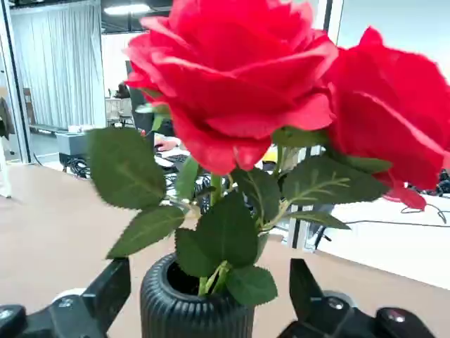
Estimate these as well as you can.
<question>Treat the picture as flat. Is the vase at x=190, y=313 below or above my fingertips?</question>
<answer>below</answer>
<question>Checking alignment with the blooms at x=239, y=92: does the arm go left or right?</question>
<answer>right</answer>
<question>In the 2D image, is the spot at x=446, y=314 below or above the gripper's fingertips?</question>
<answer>below</answer>
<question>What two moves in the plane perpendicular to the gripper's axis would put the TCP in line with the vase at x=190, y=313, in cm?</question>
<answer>left by 1.5 cm, down by 4.3 cm</answer>
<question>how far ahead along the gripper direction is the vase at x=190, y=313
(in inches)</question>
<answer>roughly 0.6 in</answer>
